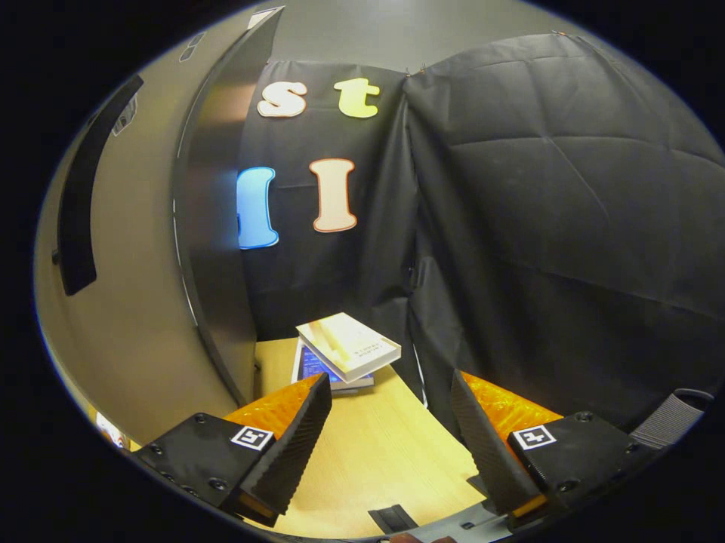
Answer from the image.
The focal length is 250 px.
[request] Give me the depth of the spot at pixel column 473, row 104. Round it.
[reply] I'd say 49 cm.
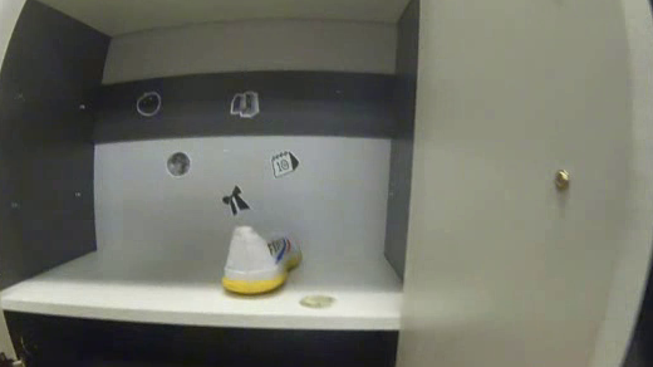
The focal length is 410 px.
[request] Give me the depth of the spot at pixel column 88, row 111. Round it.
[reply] I'd say 57 cm.
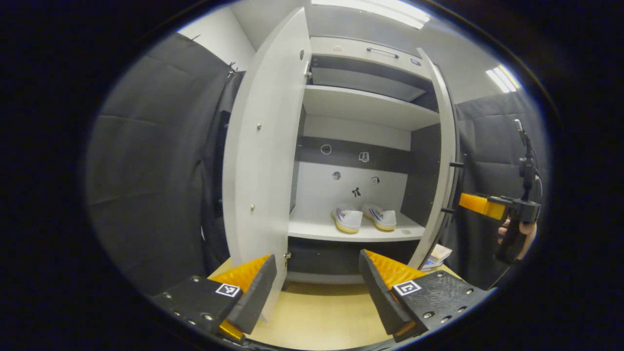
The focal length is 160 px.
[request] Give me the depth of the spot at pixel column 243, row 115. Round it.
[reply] I'd say 12 cm.
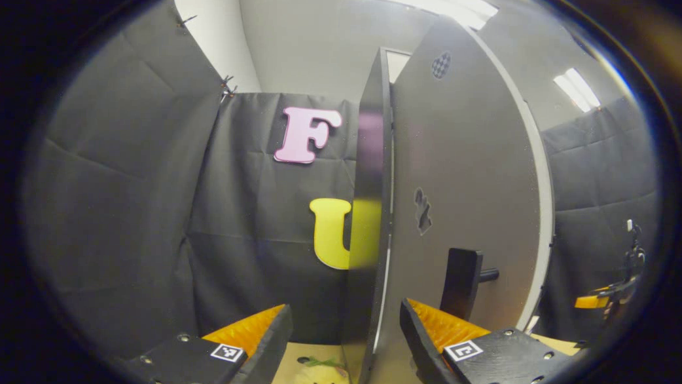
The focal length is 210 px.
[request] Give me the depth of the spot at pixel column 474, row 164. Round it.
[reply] I'd say 17 cm.
